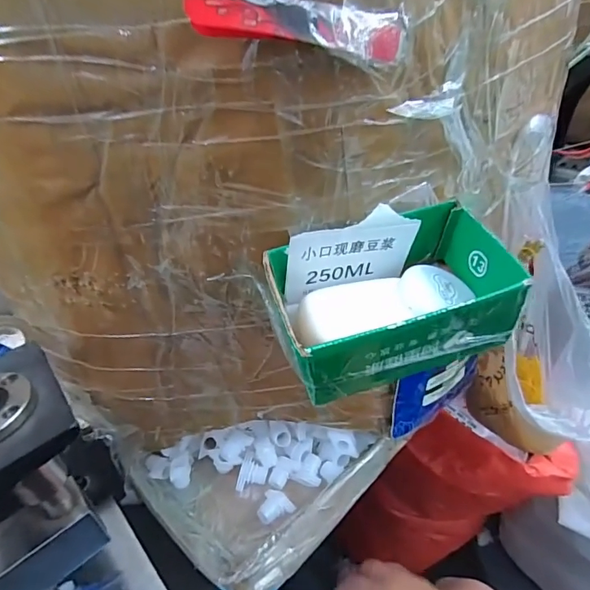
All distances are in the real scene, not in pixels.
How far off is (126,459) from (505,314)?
16.06 inches

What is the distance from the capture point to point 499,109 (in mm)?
339

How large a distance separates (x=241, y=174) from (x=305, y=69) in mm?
74

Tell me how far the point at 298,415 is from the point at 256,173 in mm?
258

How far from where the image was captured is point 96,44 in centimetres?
24.5

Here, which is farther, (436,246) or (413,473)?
(413,473)

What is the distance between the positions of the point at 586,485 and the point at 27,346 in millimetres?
820

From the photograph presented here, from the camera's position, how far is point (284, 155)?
0.931 ft

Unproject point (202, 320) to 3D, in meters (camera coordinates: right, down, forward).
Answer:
(-0.077, 0.022, 0.375)

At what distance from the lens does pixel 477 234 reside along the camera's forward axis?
0.309m

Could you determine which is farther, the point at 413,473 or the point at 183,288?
the point at 413,473

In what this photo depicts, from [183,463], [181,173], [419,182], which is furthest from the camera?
[183,463]

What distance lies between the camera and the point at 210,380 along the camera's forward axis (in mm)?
421

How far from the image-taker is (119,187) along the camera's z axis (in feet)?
0.979

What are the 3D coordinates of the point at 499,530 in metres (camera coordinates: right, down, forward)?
(0.463, 0.532, 1.015)

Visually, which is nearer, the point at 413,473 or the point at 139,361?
the point at 139,361

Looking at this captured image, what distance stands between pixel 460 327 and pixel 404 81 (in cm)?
15.6

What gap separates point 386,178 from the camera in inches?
12.21

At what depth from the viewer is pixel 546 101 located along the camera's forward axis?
1.335 feet

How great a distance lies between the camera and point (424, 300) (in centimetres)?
30.3

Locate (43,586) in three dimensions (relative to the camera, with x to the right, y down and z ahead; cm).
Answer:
(-18.7, 21.6, 33.7)

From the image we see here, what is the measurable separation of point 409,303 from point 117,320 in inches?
9.40

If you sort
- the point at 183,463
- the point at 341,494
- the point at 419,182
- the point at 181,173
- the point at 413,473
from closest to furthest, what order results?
the point at 181,173 < the point at 419,182 < the point at 341,494 < the point at 183,463 < the point at 413,473
